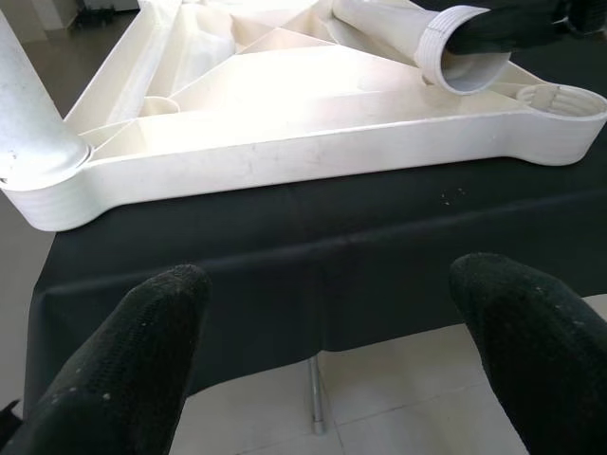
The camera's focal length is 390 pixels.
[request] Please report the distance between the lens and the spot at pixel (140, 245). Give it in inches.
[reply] 8.5 in
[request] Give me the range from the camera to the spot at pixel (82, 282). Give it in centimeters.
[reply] 20.2 cm
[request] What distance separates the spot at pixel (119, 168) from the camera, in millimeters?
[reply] 221 mm
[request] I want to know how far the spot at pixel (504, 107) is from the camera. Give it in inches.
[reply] 10.9 in
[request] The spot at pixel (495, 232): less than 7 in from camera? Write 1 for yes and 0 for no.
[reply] 0
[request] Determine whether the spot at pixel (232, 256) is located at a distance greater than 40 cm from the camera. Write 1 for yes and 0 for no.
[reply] 0
